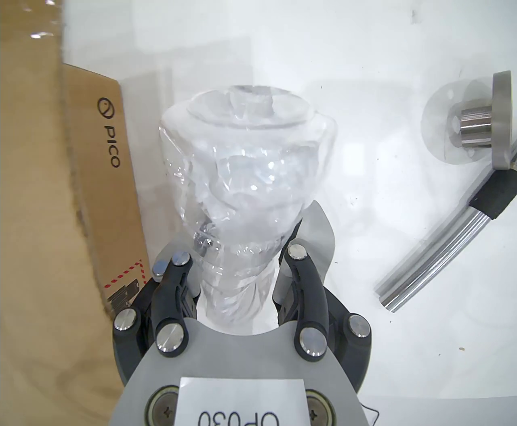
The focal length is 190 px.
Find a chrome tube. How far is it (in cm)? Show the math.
Location: (424, 275)
Opposite edges: (425, 250), (442, 268)
Apparent span = sqrt((442 - 425)^2 + (268 - 250)^2) = 25 px
Physical span: about 1.8 cm
Depth = focal length * physical span / apparent span = 190 * 1.8 / 25 = 13.7 cm
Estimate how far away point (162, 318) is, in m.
0.07
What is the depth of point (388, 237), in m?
0.15
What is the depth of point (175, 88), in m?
0.17
